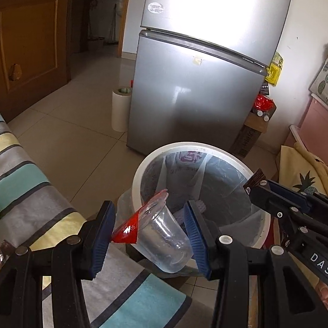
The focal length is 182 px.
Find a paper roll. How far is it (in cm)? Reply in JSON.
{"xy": [121, 109], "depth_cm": 97.6}
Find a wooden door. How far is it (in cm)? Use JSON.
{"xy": [28, 30], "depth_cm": 80.4}
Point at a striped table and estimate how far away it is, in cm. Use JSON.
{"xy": [13, 187], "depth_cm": 17.9}
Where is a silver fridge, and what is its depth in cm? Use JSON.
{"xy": [199, 69], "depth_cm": 56.2}
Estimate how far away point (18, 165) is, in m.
0.203
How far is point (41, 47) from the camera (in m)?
0.999
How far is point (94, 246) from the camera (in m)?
0.073
